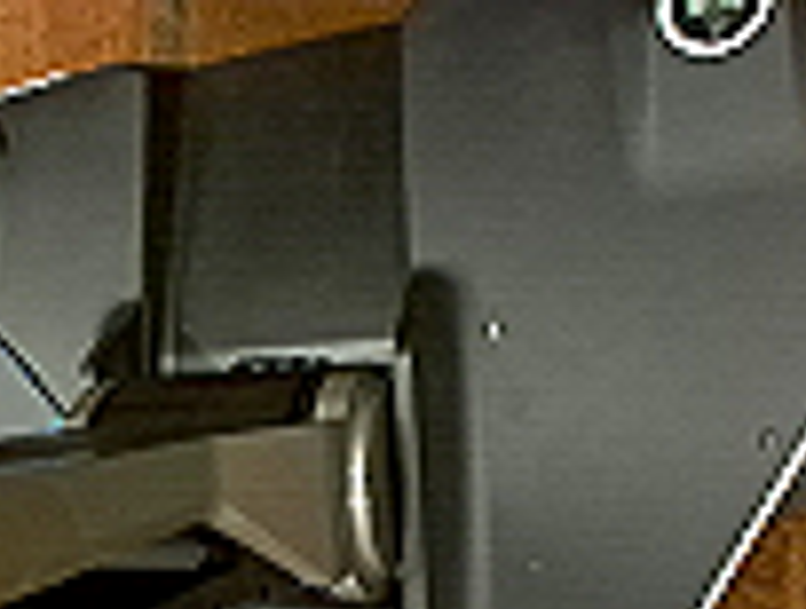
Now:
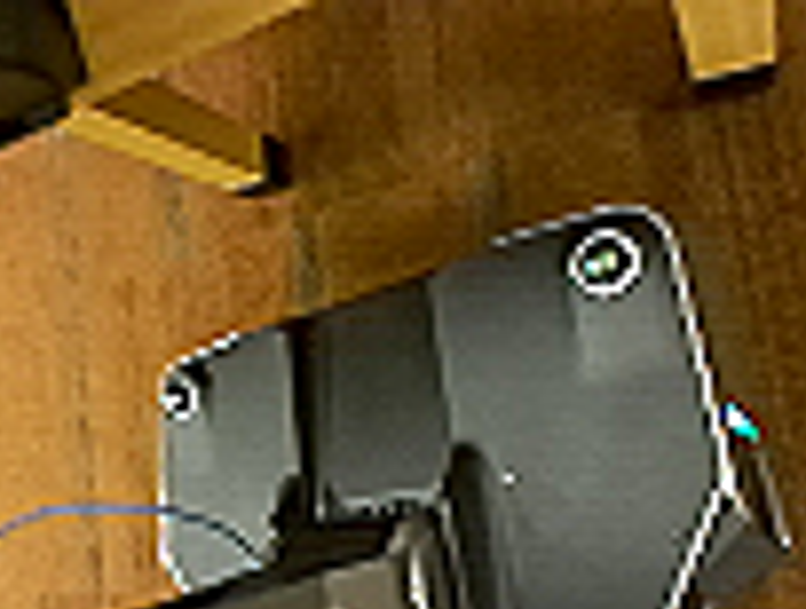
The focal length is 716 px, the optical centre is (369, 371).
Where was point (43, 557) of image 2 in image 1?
out of view
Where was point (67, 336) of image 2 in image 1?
out of view
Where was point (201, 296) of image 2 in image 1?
[2, 34]
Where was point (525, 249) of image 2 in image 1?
out of view
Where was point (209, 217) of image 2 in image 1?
out of view
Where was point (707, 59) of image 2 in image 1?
out of view
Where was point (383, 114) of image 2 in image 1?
out of view
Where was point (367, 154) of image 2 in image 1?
out of view
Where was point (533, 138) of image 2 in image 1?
out of view
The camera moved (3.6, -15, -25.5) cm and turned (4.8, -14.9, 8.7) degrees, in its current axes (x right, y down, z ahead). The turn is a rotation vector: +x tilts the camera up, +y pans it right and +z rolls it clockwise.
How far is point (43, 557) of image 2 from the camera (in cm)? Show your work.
In image 1: out of view, so can't triangulate
Depth by eye: about 151.4 cm
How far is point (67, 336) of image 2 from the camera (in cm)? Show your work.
In image 1: out of view, so can't triangulate
Depth by eye: about 149.9 cm
